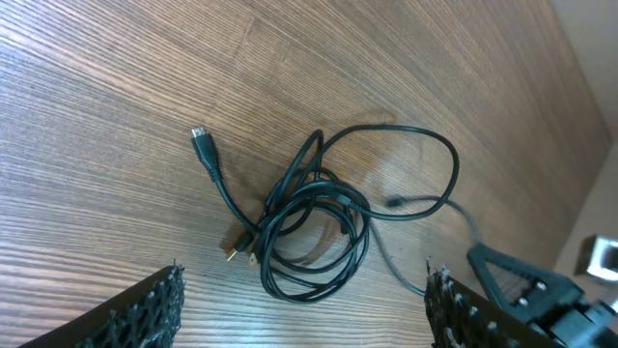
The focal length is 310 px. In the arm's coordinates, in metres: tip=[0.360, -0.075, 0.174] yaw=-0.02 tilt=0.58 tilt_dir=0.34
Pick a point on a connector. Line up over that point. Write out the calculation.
Connector: pixel (203, 140)
Where the gripper would land: (186, 162)
Gap right in the picture: about 0.014 m
Gap up in the picture: about 0.017 m
Picture right, in the arm's axes = (cos(yaw), sin(yaw)) = (cos(-0.02), sin(-0.02)) = (1.000, -0.020)
Picture up, in the arm's axes = (-sin(yaw), cos(yaw)) = (0.020, 1.000)
Move = gap right * picture right + gap up * picture up = 0.014 * (1.000, -0.020) + 0.017 * (0.020, 1.000) = (0.014, 0.017) m
Goal = tip + move = (0.360, -0.075) + (0.014, 0.017) = (0.374, -0.058) m
Length of the move = sqrt(0.014^2 + 0.017^2) = 0.022 m
Lined up before the move (within 0.02 m)? 0.022 >= 0.02, so no
